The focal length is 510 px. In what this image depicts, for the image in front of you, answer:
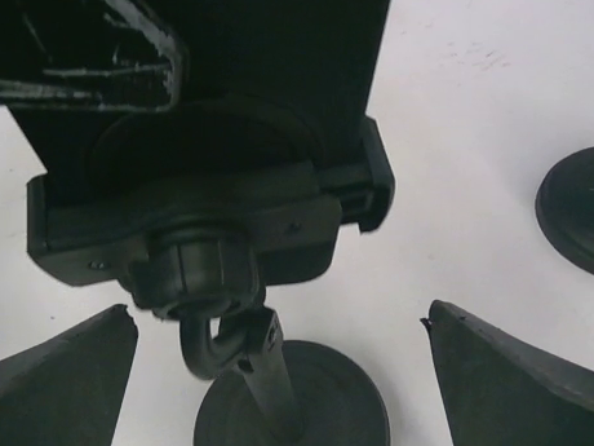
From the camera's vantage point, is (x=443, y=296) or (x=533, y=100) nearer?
(x=443, y=296)

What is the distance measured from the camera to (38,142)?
0.100m

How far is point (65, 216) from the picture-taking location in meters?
0.112

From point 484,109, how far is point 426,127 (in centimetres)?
5.3

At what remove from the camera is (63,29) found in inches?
3.01

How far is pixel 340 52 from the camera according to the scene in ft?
0.303

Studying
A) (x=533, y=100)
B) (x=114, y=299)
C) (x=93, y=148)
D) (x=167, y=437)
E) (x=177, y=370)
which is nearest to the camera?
(x=93, y=148)

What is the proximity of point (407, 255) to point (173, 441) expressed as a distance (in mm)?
195

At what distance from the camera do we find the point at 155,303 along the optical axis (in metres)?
0.109

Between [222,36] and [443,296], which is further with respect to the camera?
[443,296]

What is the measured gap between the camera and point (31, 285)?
371mm

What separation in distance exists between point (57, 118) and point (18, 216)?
1.216 feet

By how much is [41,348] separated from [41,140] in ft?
0.144

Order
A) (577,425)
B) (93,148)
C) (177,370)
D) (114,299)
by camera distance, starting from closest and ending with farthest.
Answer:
(577,425), (93,148), (177,370), (114,299)

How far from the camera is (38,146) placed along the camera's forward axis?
101 mm

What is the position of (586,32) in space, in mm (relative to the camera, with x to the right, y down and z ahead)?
(268, -175, 481)

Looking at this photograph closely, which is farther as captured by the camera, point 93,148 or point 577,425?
point 93,148

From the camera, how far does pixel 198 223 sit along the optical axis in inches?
4.22

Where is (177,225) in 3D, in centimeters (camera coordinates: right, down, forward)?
(-2.5, 0.1, 10.7)

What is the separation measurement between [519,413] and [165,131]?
87 millimetres

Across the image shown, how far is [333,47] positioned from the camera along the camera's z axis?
0.091m

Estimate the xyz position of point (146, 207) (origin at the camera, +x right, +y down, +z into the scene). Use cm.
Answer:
(-3.3, -0.3, 10.9)

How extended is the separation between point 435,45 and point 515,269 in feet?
0.831
